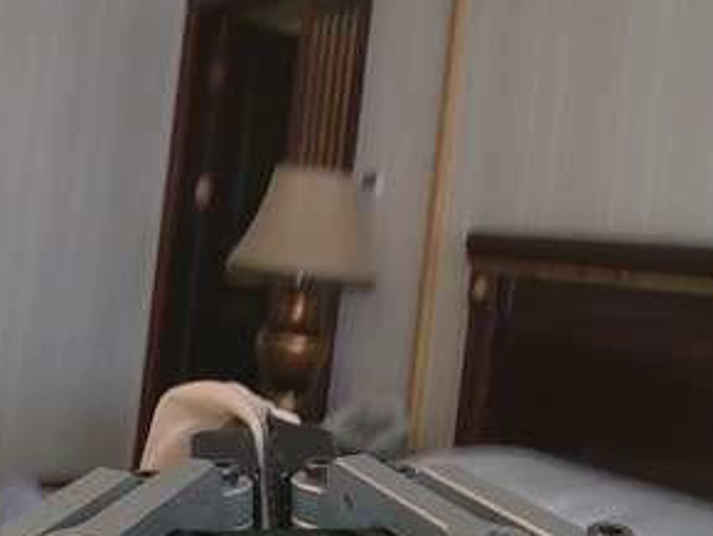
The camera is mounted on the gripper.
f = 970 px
**Judge whether point (387, 116) lies more than 6 m away from the camera. (yes/no)**
no

**how much further back is point (419, 38) compared to point (542, 461)**
0.57 m

**How far does point (170, 84) lie from the point of view of this shot?**
3.92 m

**Judging by depth only, is point (74, 465) nearer to the viewer than point (598, 438)? (yes/no)**
no

**If you stretched a string from point (419, 38) straight to point (170, 84), how long would it be?**
1.41 m

**Camera-to-point (443, 293) range?**
2.71 m

